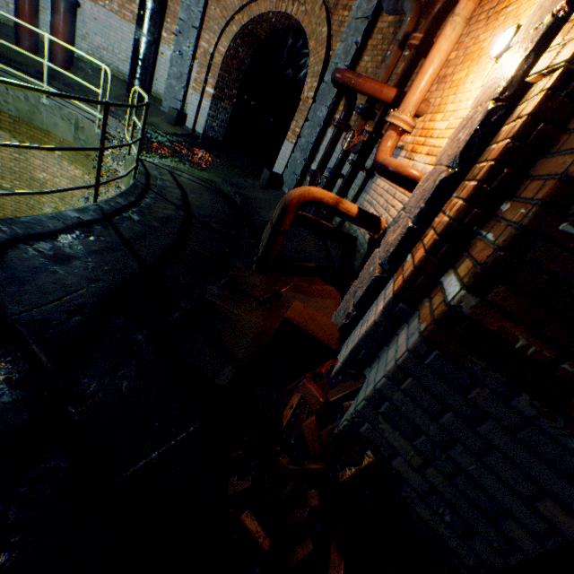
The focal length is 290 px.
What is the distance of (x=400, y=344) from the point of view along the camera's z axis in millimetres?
1478

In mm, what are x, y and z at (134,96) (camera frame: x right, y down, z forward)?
(-4722, -5919, 8914)

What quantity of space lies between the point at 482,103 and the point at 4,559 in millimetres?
3510

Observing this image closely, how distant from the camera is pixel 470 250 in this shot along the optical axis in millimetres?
1349

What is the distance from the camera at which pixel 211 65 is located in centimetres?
855

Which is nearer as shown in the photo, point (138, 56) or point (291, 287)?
point (291, 287)

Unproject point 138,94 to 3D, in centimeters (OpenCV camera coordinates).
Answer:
(-279, -362, 540)

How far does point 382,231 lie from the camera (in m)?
3.47

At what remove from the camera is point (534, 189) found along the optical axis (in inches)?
42.9

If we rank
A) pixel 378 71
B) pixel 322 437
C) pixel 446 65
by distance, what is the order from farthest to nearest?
pixel 378 71 > pixel 446 65 > pixel 322 437

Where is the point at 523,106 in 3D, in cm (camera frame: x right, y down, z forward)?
(107, -82, 130)

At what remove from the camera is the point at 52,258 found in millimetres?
2645

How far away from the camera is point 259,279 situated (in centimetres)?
372

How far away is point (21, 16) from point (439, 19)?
424 inches

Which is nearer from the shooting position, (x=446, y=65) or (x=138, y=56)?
(x=446, y=65)

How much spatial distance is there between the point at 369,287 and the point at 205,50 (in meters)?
9.74

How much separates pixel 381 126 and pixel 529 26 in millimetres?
2740

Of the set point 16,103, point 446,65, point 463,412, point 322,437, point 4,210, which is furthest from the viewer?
point 4,210

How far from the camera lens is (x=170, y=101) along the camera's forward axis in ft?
29.9

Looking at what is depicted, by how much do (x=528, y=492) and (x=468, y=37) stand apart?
4512 millimetres

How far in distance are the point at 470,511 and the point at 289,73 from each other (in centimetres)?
1328

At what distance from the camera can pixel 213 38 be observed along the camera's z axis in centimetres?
816

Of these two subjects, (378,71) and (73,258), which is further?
(378,71)
